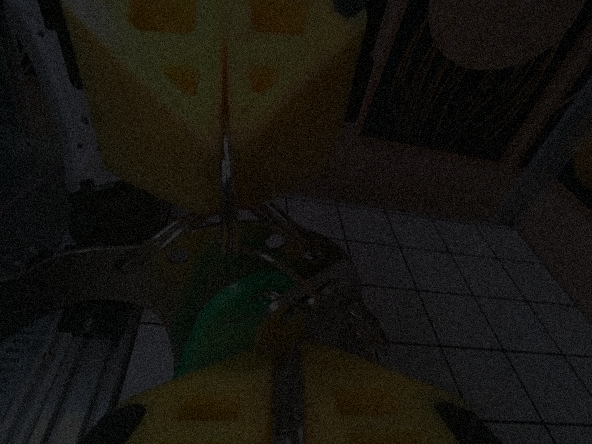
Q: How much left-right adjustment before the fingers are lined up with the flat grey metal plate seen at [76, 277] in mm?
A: left 57 millimeters
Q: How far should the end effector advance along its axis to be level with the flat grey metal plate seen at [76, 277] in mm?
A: 17 millimeters
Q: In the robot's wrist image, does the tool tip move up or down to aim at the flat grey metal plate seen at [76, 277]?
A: up
